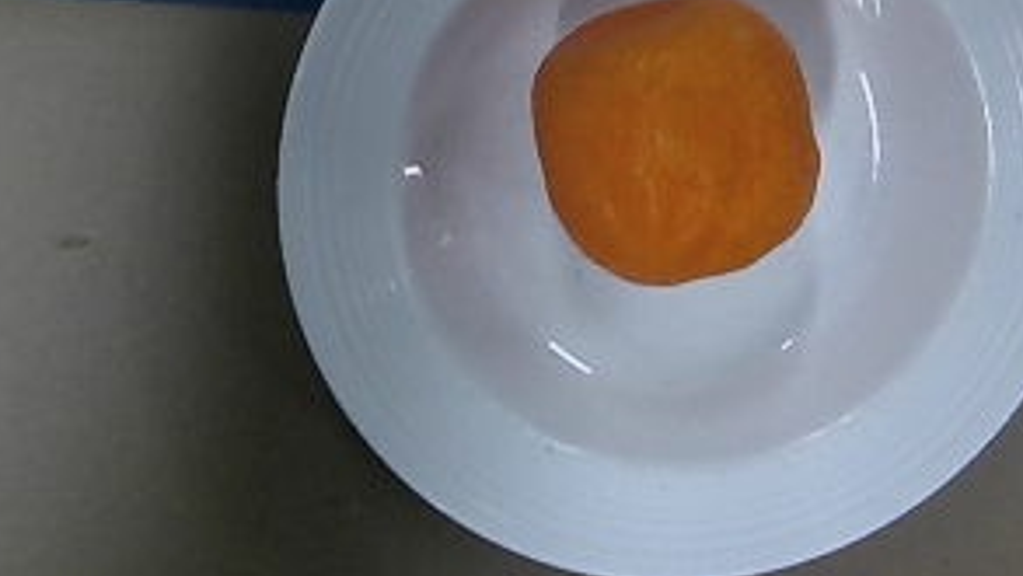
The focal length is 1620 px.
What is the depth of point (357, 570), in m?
0.469
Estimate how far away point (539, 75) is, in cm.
42.7
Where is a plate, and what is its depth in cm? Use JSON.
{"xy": [720, 424], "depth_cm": 45.8}
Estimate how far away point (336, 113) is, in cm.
41.7
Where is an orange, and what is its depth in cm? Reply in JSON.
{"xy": [675, 141], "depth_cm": 38.9}
